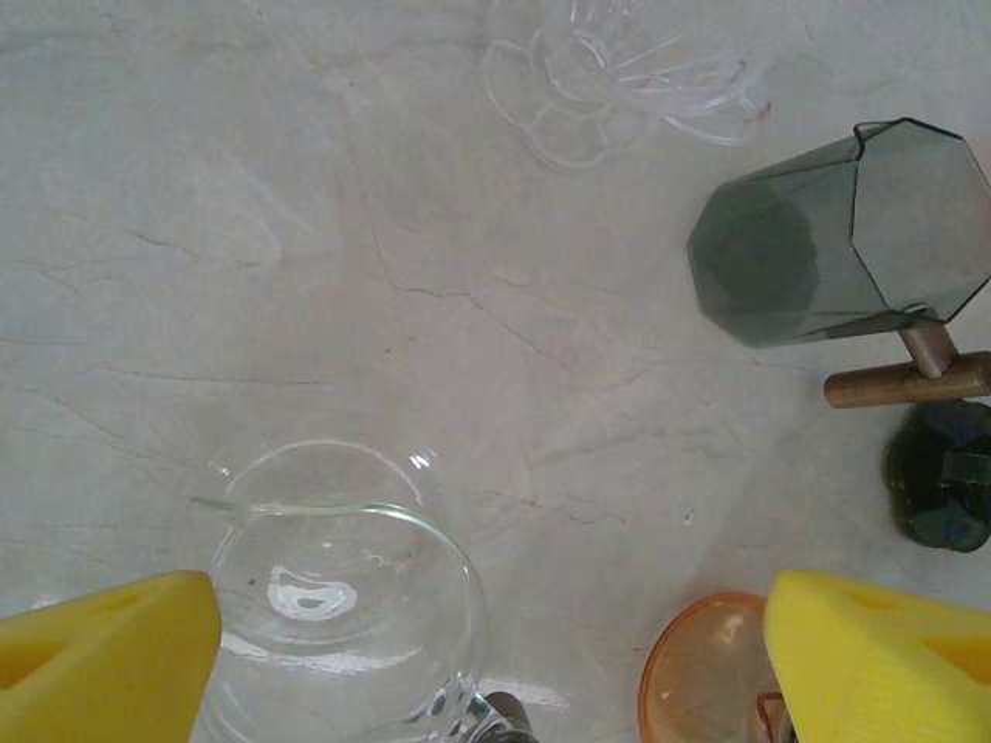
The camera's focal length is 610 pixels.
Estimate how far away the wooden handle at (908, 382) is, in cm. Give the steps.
Physical size ≈ 1.8 cm
Edges: (906, 363), (910, 402)
Size in the image = √((910 - 906)² + (402 - 363)²) = 39 px
Depth = focal length × physical size / size in the image = 610 × 1.8 / 39 = 28.2 cm
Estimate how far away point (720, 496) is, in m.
0.32
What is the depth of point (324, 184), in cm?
26.0
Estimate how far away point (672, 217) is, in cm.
31.5
